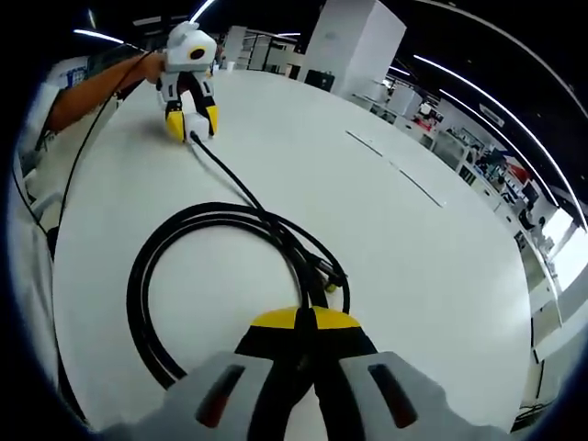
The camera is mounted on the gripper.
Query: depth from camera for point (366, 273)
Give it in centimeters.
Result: About 16.4 cm.
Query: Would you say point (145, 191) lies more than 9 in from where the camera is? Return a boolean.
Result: False
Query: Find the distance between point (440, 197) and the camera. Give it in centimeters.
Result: Depth: 36.5 cm.
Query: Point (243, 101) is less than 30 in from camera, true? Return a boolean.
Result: True
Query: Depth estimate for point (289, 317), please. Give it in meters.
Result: It's 0.094 m away.
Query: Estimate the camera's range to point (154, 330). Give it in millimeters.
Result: Close to 82 mm.
